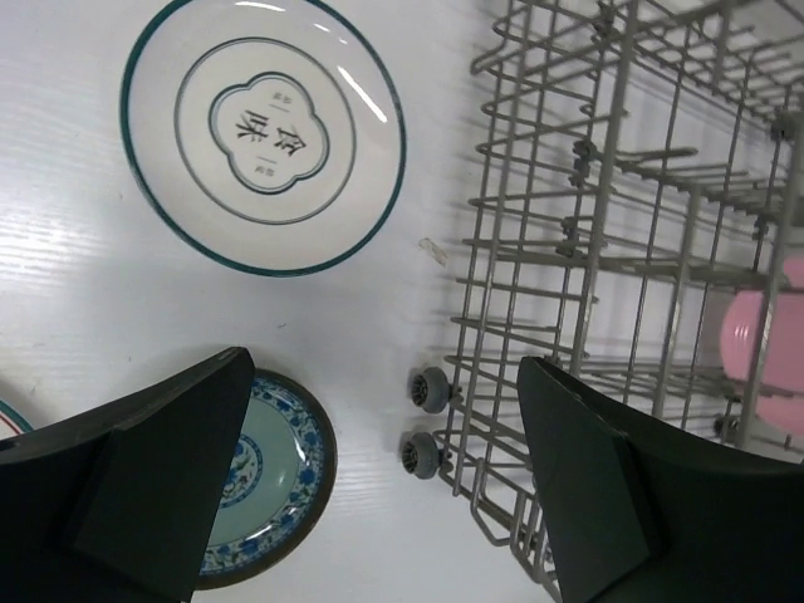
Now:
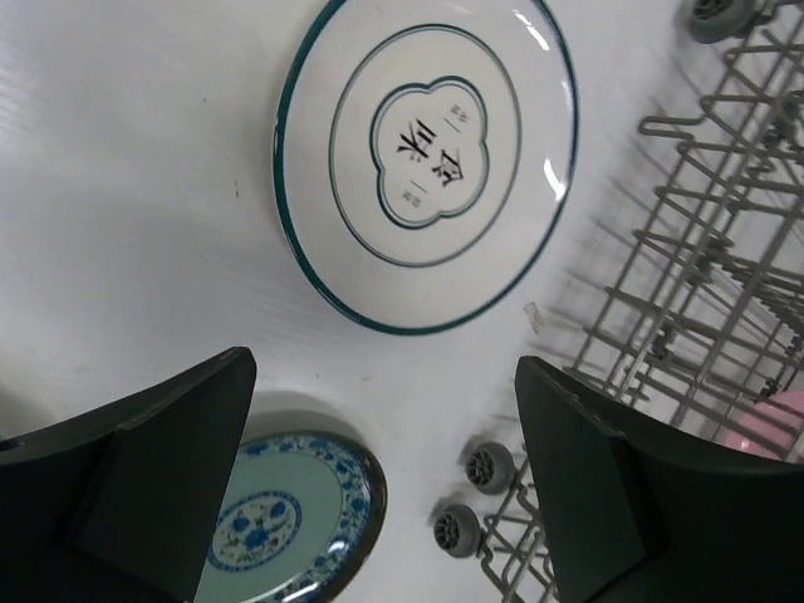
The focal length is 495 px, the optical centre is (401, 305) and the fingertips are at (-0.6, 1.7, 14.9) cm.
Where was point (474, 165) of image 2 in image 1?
[312, 133]
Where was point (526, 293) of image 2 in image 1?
[415, 231]
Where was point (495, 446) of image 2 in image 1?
[431, 370]
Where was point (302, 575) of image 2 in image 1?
[281, 511]
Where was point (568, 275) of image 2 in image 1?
[455, 209]
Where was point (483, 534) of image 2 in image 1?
[440, 451]
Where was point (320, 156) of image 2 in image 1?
[173, 155]
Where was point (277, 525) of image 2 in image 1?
[240, 464]
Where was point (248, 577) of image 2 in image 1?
[228, 514]
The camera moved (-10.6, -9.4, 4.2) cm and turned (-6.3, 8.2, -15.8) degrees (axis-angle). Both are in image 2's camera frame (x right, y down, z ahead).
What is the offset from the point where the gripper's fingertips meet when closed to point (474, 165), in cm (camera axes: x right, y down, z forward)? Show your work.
Same point in image 1: (312, 133)
Lens distortion: small
Corrected for the turn = (312, 133) rotated by (6.3, -8.2, 15.8) degrees = (294, 34)
Parallax in x = 294 - 474 = -180 px
Pixels from centre = 294 - 401 = -107 px
Depth = (focal length * move right - pixels from centre * move ahead) / parallax = (495 * (-10.6) - (-107) * 4.2) / (-180) = (-5247 - (-449.4)) / (-180) = -4797.6 / (-180) = 26.7 cm
Right of the camera = (x - centre x) * depth / focal length = (474 - 401) * 26.7 / 495 = 3.9 cm
Down from the camera = (y - centre y) * depth / focal length = (165 - 305) * 26.7 / 495 = -7.6 cm
Offset = (right, down, depth) - fingertips = (3.9, -7.6, 26.7) - (-0.6, 1.7, 14.9) = (4.5, -9.3, 11.8) cm
If I closed now, would that point be between the fingertips? no
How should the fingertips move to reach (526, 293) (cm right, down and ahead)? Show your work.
Same point in image 1: (415, 231)
Lens distortion: small
Corrected for the turn = (415, 231) rotated by (6.3, -8.2, 15.8) degrees = (372, 171)
Parallax in x = 372 - 526 = -154 px
Pixels from centre = 372 - 401 = -29 px
Depth = (focal length * move right - pixels from centre * move ahead) / parallax = (495 * (-10.6) - (-29) * 4.2) / (-154) = (-5247 - (-121.8)) / (-154) = -5125.2 / (-154) = 33.3 cm
Right of the camera = (x - centre x) * depth / focal length = (526 - 401) * 33.3 / 495 = 8.4 cm
Down from the camera = (y - centre y) * depth / focal length = (293 - 305) * 33.3 / 495 = -0.8 cm
Offset = (right, down, depth) - fingertips = (8.4, -0.8, 33.3) - (-0.6, 1.7, 14.9) = (9.0, -2.5, 18.4) cm
If I closed now, would that point be between the fingertips? no
